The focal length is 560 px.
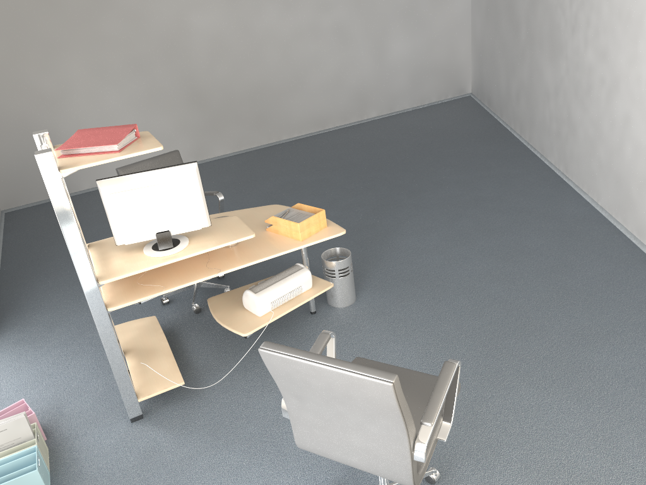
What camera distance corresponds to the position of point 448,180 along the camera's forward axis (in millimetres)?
5828

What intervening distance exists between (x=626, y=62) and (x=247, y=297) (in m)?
3.25

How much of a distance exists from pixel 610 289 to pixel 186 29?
18.2 feet

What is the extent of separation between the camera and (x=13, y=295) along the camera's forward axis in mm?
4698

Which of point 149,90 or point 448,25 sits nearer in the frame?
point 149,90

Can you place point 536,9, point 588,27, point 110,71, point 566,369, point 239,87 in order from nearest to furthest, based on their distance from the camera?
1. point 566,369
2. point 588,27
3. point 536,9
4. point 110,71
5. point 239,87

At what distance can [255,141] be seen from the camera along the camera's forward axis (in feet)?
25.3

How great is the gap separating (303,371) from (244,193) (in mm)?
4590

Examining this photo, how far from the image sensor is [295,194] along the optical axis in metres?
6.00

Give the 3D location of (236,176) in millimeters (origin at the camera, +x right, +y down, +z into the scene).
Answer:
(-1046, -801, 6795)

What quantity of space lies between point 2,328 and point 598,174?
16.3ft

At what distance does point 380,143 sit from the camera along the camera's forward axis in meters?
7.31

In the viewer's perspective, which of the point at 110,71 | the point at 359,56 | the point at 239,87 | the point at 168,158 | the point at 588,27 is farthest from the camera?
the point at 359,56

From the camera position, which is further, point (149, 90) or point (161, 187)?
point (149, 90)

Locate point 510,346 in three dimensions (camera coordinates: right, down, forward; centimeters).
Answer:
(112, 62, 333)

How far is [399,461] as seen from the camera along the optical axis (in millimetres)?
1907

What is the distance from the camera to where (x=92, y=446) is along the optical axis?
3.01 metres

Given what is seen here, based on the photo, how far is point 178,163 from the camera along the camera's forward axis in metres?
4.21

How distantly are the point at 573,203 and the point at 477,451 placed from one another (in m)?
3.07

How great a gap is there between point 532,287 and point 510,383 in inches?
40.5

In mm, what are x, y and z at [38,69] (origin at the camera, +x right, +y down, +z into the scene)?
(-3198, -1937, 6281)

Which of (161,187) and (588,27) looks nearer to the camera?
(161,187)

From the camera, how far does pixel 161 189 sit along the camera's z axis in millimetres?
2922
